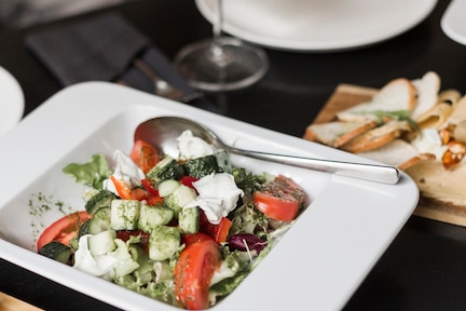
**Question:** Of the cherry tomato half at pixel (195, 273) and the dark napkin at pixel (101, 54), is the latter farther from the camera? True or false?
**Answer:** true

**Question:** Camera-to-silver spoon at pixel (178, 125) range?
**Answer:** 86.8 centimetres

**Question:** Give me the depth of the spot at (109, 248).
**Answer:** 76.7 centimetres

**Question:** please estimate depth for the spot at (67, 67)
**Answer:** 105.0 centimetres

